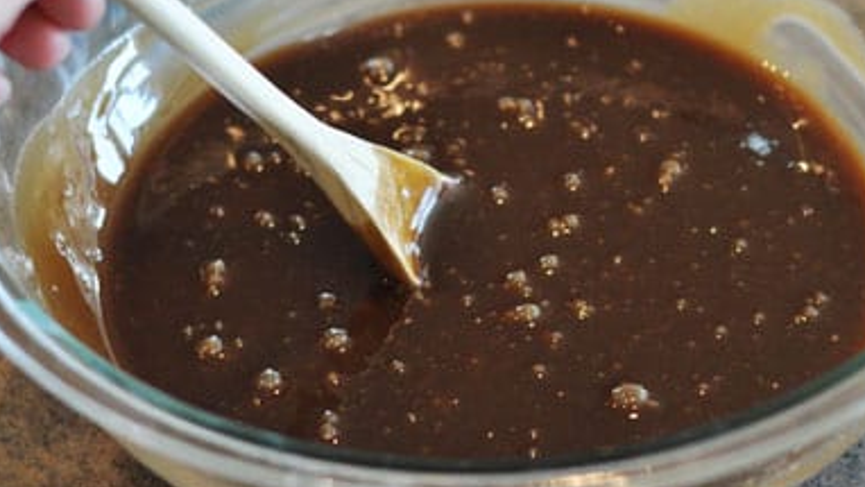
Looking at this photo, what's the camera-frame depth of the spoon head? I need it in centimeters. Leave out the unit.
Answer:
59.3
